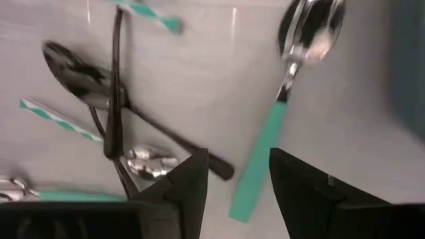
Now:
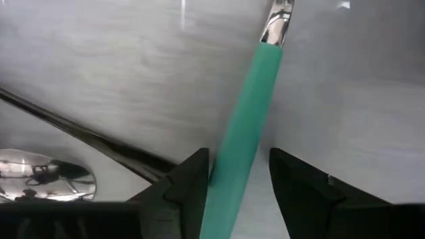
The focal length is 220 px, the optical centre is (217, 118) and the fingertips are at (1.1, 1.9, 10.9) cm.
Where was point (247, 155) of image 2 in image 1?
[263, 158]
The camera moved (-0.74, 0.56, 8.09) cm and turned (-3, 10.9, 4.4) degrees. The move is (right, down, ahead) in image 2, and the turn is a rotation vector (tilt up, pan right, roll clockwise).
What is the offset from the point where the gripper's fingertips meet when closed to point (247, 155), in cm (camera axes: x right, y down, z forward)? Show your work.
Same point in image 1: (263, 158)
Lens distortion: small
Corrected for the turn = (263, 158) rotated by (3, -10.9, -4.4) degrees = (223, 143)
Parallax in x = 223 − 247 = -24 px
Pixels from centre = 223 − 217 = 6 px
Depth = (focal length × move right − pixels from centre × move ahead) / parallax = (220 × (-0.74) − 6 × 8.09) / (-24) = (-162.8 − 48.54) / (-24) = -211.34 / (-24) = 8.8 cm
Right of the camera = (x − centre x) × depth / focal length = (247 − 217) × 8.8 / 220 = 1.2 cm
Down from the camera = (y − centre y) × depth / focal length = (155 − 118) × 8.8 / 220 = 1.5 cm
Offset = (right, down, depth) − fingertips = (1.2, 1.5, 8.8) − (1.1, 1.9, 10.9) = (0.1, -0.4, -2.1) cm
Between the fingers? maybe
